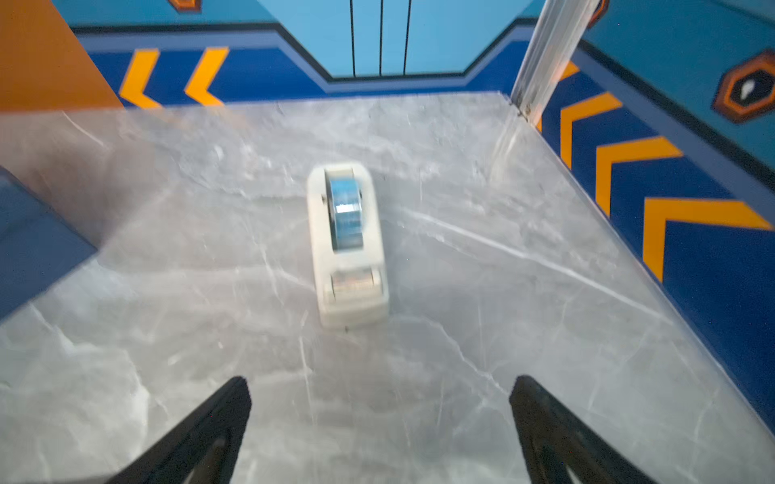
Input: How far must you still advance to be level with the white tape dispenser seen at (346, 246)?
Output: Estimated 111 millimetres.
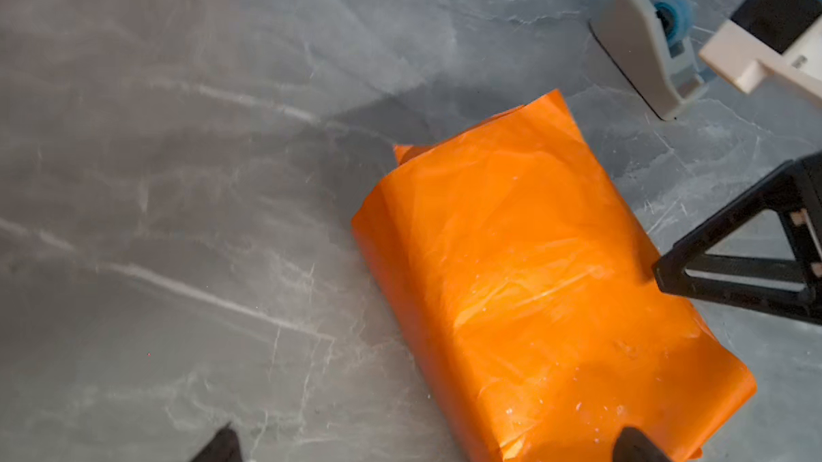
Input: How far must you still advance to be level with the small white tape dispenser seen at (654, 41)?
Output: Estimated 353 millimetres.
